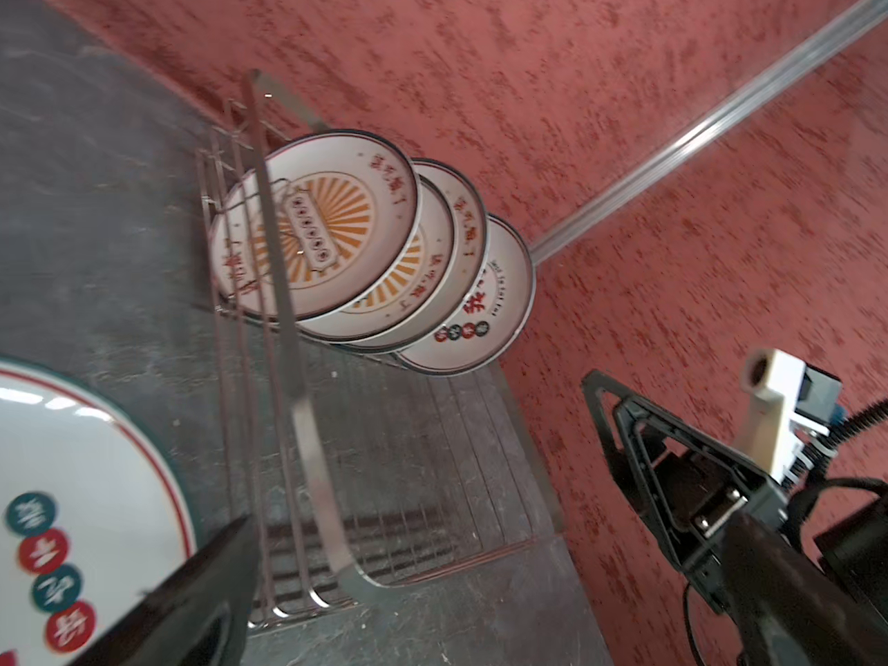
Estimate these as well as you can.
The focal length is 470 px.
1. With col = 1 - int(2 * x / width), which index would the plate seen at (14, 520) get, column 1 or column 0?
Column 1
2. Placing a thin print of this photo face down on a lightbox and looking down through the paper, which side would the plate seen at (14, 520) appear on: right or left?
Right
